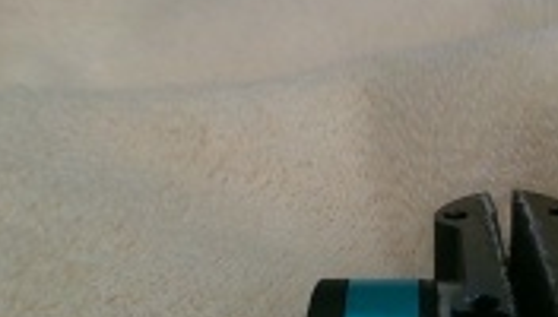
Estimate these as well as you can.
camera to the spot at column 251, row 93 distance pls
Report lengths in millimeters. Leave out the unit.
157

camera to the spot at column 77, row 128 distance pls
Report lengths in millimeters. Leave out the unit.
161

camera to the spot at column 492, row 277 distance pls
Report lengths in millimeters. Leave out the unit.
80

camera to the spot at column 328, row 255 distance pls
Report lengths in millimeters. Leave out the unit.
126

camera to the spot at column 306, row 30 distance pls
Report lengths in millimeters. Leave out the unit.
183

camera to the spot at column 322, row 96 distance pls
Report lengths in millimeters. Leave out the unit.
146

